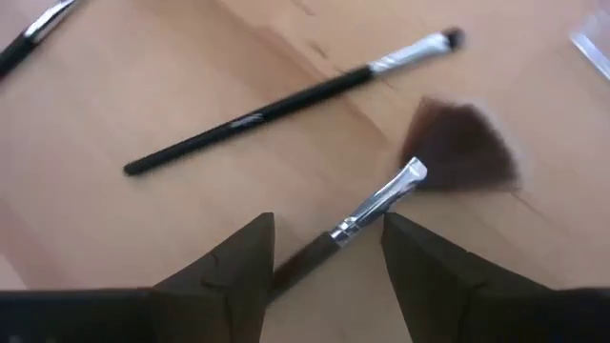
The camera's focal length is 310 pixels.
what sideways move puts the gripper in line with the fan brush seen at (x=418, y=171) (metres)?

Taken left-right from the claw, the fan brush seen at (x=418, y=171) is located 0.030 metres to the right.

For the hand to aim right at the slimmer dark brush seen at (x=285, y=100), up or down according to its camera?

To line up on the slimmer dark brush seen at (x=285, y=100), the camera view shows the gripper should go up.

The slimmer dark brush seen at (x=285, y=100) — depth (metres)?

The photo places the slimmer dark brush seen at (x=285, y=100) at a depth of 0.116 metres.

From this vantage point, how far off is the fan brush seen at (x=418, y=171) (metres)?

The fan brush seen at (x=418, y=171) has a depth from the camera of 0.107 metres.

